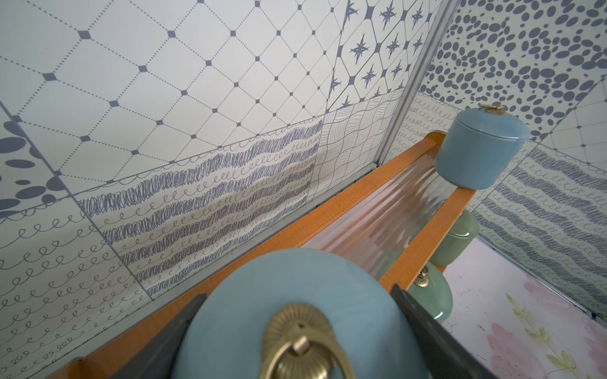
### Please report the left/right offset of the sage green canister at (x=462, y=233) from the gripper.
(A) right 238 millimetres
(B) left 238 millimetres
A

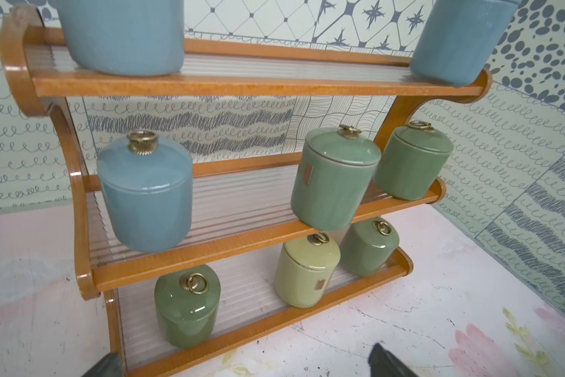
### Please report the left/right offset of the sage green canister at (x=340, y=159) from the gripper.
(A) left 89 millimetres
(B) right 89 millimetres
B

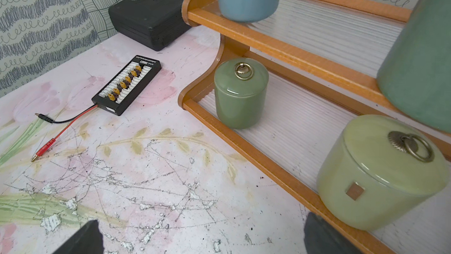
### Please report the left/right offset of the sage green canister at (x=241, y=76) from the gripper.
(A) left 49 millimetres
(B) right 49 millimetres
B

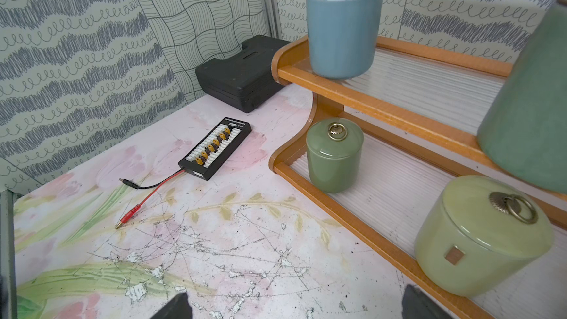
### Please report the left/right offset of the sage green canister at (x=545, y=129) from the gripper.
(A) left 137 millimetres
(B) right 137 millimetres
B

